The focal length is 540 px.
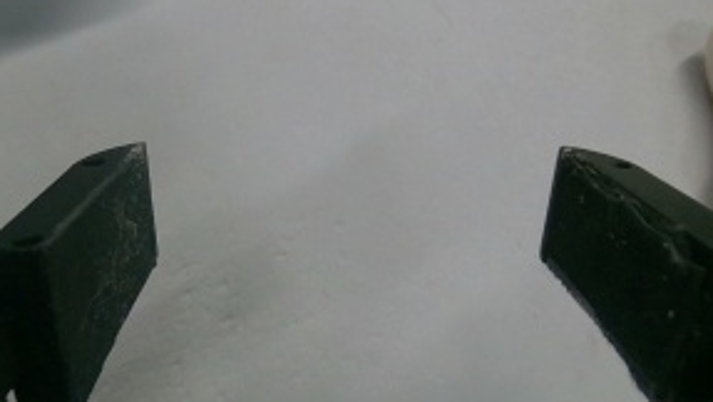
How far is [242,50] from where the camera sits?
169 millimetres

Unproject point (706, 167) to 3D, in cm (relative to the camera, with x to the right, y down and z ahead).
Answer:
(12.6, -1.2, 20.4)

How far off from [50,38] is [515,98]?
0.497 feet

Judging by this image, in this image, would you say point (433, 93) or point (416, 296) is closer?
point (416, 296)

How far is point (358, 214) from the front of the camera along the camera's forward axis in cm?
15.7

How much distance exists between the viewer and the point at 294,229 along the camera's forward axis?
0.491 feet

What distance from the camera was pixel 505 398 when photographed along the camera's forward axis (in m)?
0.148

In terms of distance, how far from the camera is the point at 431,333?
0.149 meters

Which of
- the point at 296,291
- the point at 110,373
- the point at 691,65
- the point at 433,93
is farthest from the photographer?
the point at 691,65

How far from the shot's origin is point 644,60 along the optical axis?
8.62 inches

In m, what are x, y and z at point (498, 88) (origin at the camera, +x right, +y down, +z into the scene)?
(0.049, -0.040, 0.192)

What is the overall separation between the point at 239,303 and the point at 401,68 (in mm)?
96

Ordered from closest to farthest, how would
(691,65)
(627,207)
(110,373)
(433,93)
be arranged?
(627,207) < (110,373) < (433,93) < (691,65)

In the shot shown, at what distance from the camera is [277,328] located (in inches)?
5.42

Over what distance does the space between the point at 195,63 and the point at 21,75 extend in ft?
0.161

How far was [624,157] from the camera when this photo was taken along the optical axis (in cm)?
19.5

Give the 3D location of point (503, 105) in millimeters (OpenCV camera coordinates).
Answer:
(50, -33, 189)

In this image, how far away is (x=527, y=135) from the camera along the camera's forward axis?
0.187 metres

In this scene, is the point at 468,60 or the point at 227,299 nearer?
the point at 227,299

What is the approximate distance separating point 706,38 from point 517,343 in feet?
0.554

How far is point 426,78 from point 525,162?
0.142 ft

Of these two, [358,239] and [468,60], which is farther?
[468,60]

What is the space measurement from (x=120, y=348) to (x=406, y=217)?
0.085 meters
